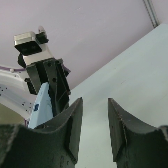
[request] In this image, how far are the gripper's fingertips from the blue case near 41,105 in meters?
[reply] 0.094
